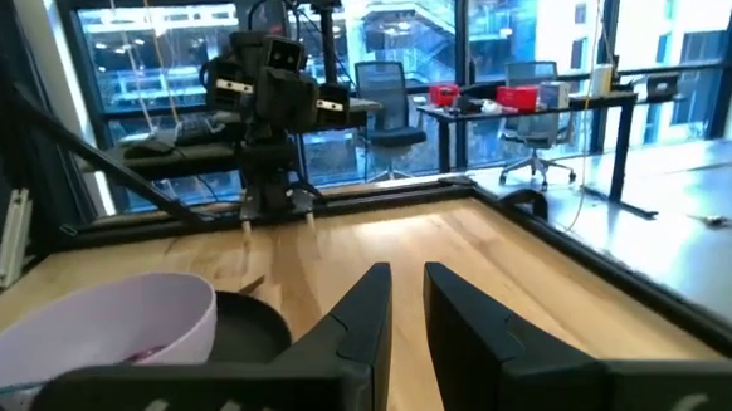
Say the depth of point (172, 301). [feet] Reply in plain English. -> 1.2 ft or so.
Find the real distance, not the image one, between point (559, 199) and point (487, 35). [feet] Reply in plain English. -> Straight line: 5.4 ft.
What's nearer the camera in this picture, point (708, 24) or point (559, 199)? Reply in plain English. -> Point (559, 199), I think.
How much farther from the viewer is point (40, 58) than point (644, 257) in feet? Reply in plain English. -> It's 2.1 ft farther away.
